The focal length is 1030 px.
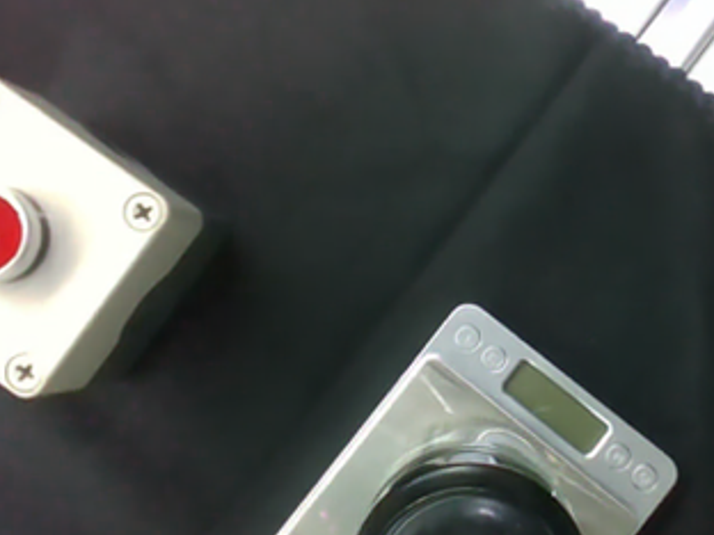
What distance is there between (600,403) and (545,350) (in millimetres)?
30

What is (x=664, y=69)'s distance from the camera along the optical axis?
394 mm

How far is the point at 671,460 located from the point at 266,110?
0.205 metres

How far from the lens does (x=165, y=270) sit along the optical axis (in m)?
0.358

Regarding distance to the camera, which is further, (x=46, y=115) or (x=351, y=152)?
(x=351, y=152)

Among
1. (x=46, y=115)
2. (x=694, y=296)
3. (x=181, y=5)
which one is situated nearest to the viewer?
(x=46, y=115)

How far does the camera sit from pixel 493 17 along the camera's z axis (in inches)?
15.82

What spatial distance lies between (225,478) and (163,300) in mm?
75

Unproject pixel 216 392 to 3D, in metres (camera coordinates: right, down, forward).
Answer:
(-0.054, 0.048, 0.406)

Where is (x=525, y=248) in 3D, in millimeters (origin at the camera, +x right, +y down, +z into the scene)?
(65, -8, 396)

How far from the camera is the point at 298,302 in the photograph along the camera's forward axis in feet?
1.328

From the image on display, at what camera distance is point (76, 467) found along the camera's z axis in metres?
0.410

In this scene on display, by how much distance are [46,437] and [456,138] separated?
194mm

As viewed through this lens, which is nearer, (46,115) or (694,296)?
(46,115)

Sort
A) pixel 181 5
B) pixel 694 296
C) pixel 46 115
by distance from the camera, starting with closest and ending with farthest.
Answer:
pixel 46 115, pixel 694 296, pixel 181 5

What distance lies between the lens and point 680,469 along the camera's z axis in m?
0.386

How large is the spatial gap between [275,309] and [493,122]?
11.1 centimetres

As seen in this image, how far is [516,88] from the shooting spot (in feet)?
1.311

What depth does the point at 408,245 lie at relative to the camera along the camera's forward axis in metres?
0.402

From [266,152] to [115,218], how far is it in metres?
0.095

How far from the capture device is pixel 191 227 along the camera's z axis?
1.158 ft

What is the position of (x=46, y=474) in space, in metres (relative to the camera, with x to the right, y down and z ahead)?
(-0.117, 0.079, 0.411)
